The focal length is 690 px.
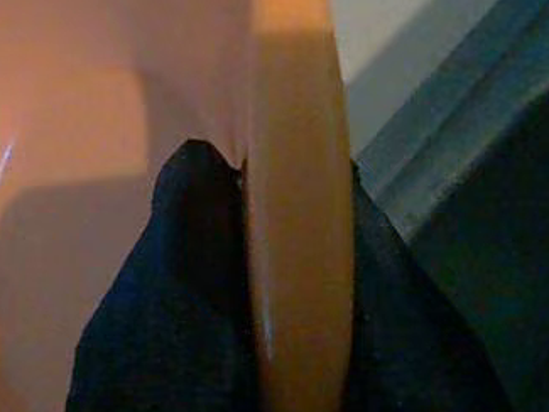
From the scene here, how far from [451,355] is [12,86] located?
15.8 cm

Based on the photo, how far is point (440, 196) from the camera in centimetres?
23.4

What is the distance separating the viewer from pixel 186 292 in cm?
6.4

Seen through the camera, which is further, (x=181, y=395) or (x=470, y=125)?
(x=470, y=125)

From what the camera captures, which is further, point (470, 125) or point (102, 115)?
point (470, 125)

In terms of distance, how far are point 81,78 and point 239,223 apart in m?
0.115

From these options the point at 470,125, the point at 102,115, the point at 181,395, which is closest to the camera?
the point at 181,395

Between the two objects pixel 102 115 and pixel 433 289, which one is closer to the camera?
pixel 433 289

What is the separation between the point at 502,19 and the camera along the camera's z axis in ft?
0.873

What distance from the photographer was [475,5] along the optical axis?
0.279 m

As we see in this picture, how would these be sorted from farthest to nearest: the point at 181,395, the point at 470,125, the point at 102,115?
the point at 470,125
the point at 102,115
the point at 181,395

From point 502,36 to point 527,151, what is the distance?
0.048 meters

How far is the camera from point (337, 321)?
0.063 metres

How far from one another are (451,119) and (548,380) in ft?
0.450

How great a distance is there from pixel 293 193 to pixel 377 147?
191 millimetres

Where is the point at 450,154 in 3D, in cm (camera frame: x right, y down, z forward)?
(6.0, -1.8, 23.8)

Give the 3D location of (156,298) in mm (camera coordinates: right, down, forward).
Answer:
(-11, 8, 64)

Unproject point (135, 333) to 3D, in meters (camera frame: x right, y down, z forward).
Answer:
(-0.013, 0.011, 0.062)

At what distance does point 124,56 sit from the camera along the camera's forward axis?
163mm

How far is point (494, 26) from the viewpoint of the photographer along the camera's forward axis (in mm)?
265

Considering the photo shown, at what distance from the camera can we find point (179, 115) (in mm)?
150

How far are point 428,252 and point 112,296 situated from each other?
0.588 feet

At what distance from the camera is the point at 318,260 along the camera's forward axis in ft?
0.207
